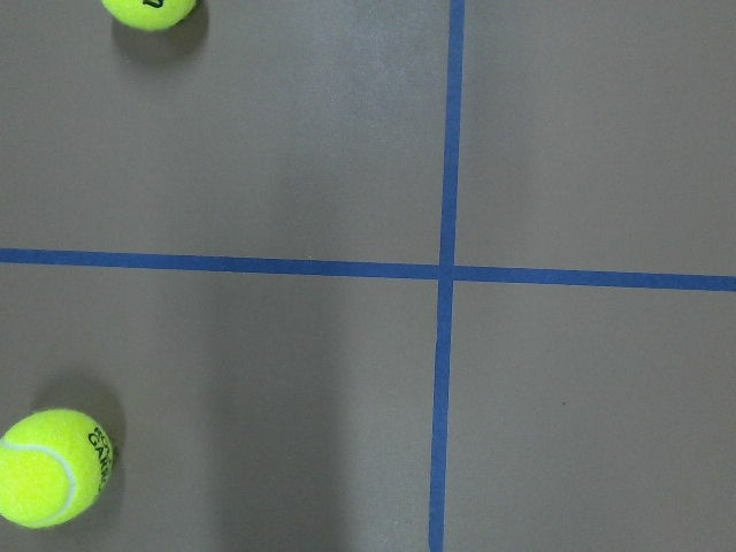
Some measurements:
- pixel (x=562, y=63) camera range: 36.9 centimeters
- direct distance pixel (x=731, y=342)–pixel (x=636, y=504): 12.8 centimeters
- distance from pixel (x=562, y=63) to pixel (x=589, y=427): 25.1 centimeters
